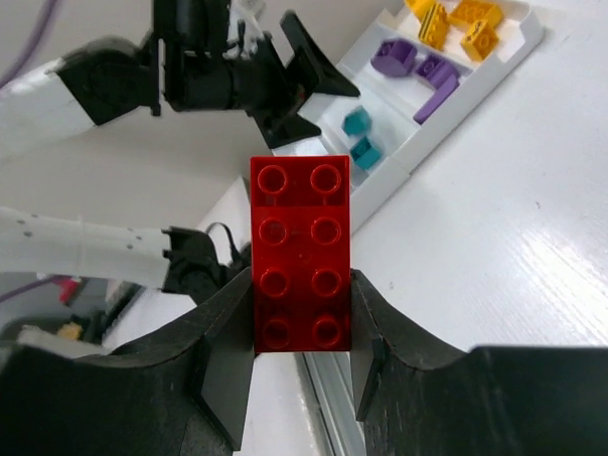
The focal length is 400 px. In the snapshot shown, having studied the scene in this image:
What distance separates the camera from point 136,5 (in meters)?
0.590

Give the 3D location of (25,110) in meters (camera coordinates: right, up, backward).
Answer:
(-0.242, 0.102, -0.348)

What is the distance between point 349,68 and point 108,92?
39.7cm

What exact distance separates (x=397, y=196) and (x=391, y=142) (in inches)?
3.39

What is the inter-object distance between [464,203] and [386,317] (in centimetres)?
33.3

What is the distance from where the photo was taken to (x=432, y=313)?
36.7 cm

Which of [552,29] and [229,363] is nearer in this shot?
[229,363]

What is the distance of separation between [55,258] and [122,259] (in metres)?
0.066

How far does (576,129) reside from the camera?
337 millimetres

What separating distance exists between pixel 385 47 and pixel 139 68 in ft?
1.106

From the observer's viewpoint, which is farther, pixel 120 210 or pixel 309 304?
pixel 120 210

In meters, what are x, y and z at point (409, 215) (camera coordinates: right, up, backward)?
(0.118, 0.013, -0.439)

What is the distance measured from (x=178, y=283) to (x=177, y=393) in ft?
1.499

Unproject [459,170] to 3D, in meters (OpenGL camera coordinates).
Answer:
(0.166, 0.061, -0.414)

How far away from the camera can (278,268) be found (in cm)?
12.6

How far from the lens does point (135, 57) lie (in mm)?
351

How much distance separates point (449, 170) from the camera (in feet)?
1.388

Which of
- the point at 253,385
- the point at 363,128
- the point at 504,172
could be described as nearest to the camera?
the point at 504,172

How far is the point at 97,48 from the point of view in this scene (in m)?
0.346

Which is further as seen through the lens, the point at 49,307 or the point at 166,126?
the point at 49,307

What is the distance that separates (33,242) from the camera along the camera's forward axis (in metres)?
0.427

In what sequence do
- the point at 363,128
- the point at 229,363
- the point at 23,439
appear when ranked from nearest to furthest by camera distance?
the point at 23,439
the point at 229,363
the point at 363,128

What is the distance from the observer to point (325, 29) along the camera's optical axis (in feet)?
2.195
